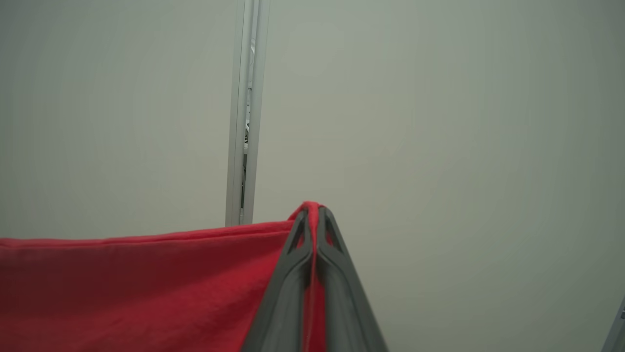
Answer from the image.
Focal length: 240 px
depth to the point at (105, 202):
68.7 centimetres
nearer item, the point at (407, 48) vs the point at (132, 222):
The point at (407, 48)
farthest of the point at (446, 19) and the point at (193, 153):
The point at (193, 153)
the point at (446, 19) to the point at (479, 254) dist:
53.6 centimetres
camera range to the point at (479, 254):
56.8 centimetres
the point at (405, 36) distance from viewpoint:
53.0 centimetres
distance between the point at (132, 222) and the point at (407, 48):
85.0 centimetres
